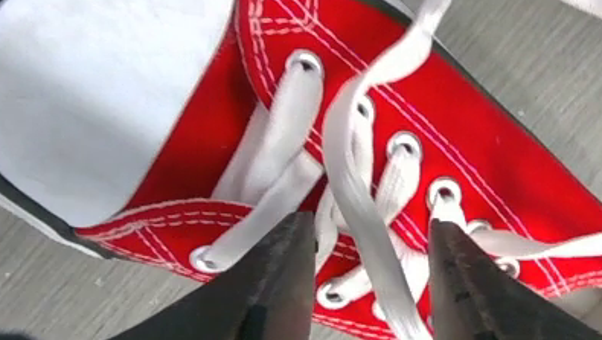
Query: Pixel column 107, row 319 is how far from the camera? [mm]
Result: 206 mm.
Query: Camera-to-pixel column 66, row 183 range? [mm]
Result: 136 mm.
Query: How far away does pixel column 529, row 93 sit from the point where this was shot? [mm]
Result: 227 mm.
